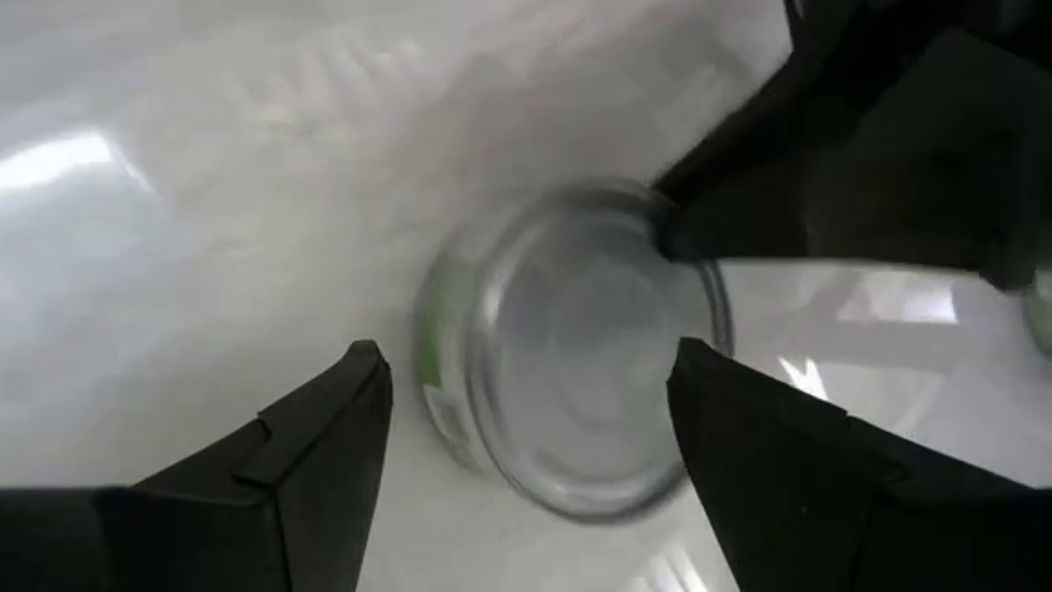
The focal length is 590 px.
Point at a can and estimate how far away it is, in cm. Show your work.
Position in the image: (560, 308)
Endpoints: (514, 488), (627, 182)
Span in the image = sqrt((627 - 514)^2 + (488 - 182)^2) = 326 px
Physical span ≈ 8.2 cm
Depth = focal length * physical span / span in the image = 590 * 8.2 / 326 = 14.8 cm
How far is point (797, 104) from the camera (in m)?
0.161
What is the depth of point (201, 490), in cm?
5.7
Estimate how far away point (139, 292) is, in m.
0.124
